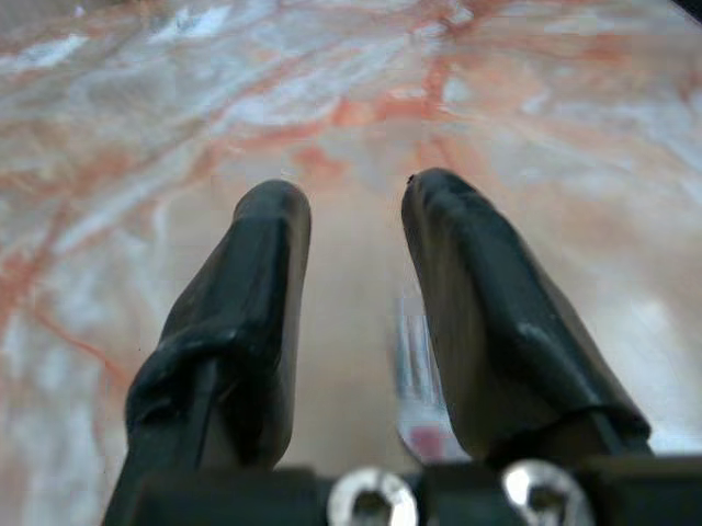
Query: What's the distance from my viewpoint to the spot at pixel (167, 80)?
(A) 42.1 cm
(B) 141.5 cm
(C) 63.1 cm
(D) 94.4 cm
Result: (A) 42.1 cm
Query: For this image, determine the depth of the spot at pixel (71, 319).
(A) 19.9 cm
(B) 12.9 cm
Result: (A) 19.9 cm
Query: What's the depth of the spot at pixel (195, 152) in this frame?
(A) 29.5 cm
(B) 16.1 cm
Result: (A) 29.5 cm
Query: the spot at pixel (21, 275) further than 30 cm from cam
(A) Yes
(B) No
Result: (B) No
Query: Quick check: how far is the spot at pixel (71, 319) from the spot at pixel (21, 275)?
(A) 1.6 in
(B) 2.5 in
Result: (B) 2.5 in
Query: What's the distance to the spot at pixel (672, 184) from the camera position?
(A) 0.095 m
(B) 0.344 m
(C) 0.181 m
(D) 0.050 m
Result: (C) 0.181 m
